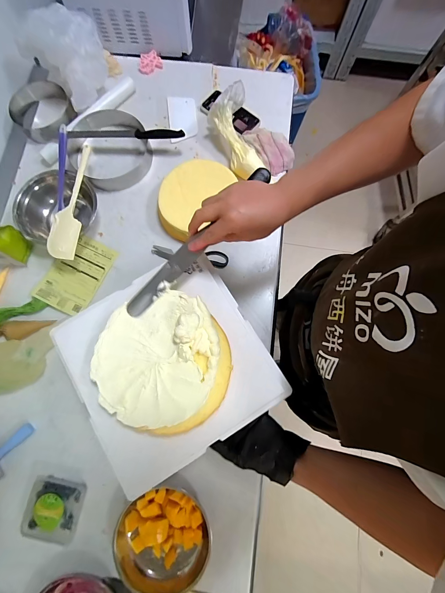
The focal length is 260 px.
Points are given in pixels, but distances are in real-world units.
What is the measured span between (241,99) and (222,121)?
0.288 feet

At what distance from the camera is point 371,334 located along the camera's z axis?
0.954 ft

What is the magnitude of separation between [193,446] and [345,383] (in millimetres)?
273

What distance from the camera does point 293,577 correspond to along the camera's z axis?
4.105 ft

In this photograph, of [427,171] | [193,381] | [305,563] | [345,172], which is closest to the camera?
[427,171]

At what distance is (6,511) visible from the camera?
21.48 inches

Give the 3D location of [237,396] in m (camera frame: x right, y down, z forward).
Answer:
(0.025, 0.166, 0.433)

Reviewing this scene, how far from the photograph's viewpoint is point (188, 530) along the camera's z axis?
51.7cm

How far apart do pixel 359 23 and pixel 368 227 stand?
3.701 feet

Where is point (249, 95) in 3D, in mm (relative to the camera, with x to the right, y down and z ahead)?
(74, -552, 717)

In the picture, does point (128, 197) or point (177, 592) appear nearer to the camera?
point (177, 592)

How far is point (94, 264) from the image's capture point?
0.653 metres

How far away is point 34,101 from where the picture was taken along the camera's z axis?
0.735 metres

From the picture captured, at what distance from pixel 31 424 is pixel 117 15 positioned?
3.479 feet

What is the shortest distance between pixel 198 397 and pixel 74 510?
0.412m

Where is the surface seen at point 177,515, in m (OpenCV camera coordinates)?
(-0.091, 0.441, 0.524)

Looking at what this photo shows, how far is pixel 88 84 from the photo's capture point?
68.5 centimetres

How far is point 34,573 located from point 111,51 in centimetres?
134.2

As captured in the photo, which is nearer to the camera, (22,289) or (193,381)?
(193,381)

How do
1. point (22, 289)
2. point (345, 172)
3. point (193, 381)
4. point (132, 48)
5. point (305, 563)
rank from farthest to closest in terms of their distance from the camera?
point (305, 563) → point (132, 48) → point (22, 289) → point (193, 381) → point (345, 172)

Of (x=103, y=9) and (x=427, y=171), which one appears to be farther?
(x=103, y=9)

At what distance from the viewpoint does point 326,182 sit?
357mm

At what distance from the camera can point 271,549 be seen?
4.218ft
